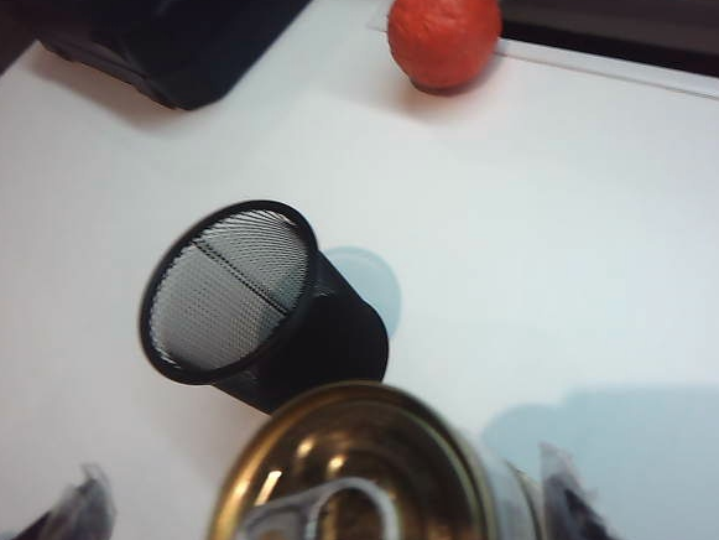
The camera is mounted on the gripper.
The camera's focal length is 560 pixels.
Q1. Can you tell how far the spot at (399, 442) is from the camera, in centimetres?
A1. About 9.6 cm

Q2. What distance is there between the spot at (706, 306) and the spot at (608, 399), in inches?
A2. About 2.5 in

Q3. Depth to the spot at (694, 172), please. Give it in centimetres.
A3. About 29.1 cm

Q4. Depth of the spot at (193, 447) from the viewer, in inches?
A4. About 13.2 in

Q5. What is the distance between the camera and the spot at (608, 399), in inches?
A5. About 10.0 in

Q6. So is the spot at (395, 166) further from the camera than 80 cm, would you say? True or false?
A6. False

